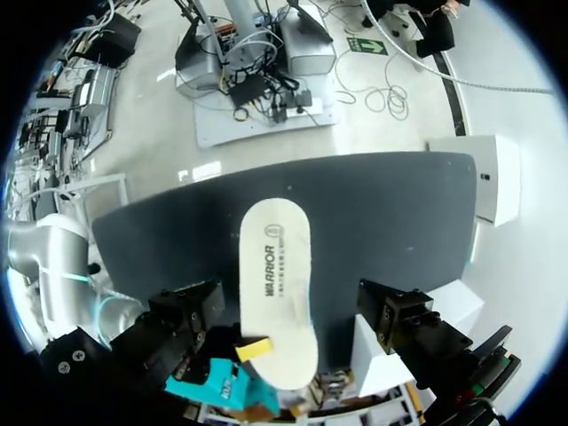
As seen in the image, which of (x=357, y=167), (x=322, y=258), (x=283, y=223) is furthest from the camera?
(x=322, y=258)

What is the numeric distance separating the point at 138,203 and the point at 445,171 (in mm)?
723

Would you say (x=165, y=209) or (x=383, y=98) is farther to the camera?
(x=383, y=98)

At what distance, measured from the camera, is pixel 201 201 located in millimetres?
338

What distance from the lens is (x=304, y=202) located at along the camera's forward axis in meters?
0.335

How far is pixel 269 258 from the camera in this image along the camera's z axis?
17.0cm

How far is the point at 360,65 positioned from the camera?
85.5 centimetres

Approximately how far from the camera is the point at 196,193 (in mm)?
334

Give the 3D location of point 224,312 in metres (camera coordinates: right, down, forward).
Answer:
(-0.160, 0.239, 0.411)

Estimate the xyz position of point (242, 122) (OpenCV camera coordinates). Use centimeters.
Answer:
(-24.1, -50.0, 88.1)

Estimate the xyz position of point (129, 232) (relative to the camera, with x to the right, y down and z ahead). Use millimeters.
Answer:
(-419, 38, 361)

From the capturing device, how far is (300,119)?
2.880ft

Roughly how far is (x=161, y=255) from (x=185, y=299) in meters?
0.407

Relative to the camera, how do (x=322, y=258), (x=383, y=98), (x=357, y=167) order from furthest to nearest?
(x=383, y=98) → (x=322, y=258) → (x=357, y=167)

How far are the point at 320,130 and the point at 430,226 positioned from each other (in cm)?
82.4

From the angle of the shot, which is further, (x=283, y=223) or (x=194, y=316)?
(x=283, y=223)

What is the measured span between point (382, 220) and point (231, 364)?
0.595m

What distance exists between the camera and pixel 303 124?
0.887 meters

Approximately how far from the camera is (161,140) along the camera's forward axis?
958 millimetres

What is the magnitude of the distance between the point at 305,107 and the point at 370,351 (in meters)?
1.016

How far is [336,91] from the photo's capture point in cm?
91.5

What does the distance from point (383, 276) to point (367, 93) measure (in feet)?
3.583

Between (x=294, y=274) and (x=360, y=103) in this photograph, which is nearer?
(x=294, y=274)
